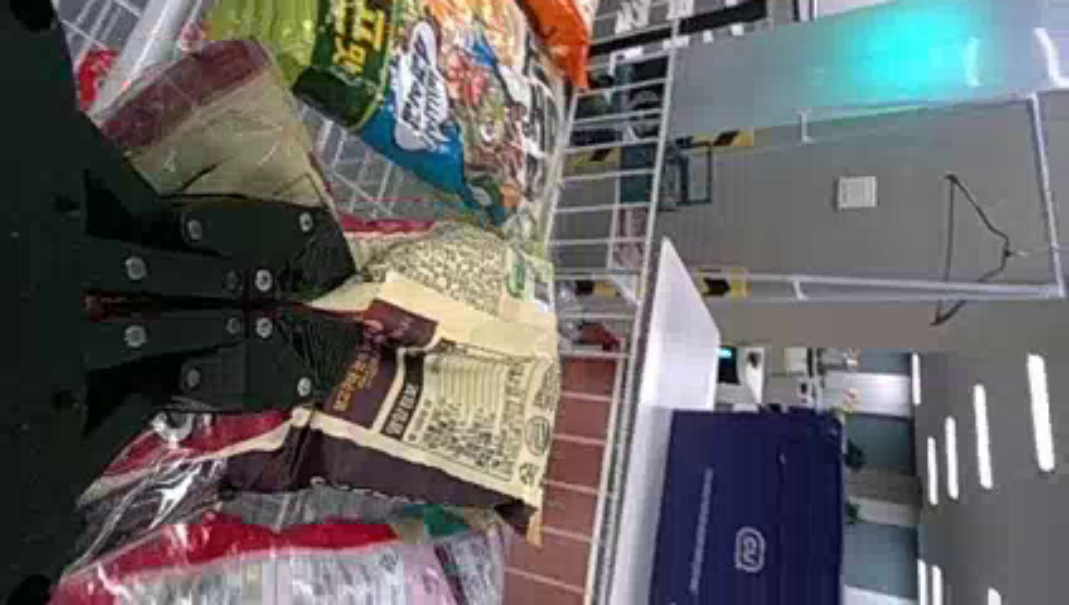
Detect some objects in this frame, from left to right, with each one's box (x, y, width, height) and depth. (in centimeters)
- clear plastic bag: [53, 512, 403, 93]; 17.1 cm
- clear plastic bag: [436, 527, 73, 78]; 26.3 cm
- dark blue box: [650, 411, 195, 194]; 101.1 cm
- metal clothes rack: [693, 93, 376, 215]; 199.6 cm

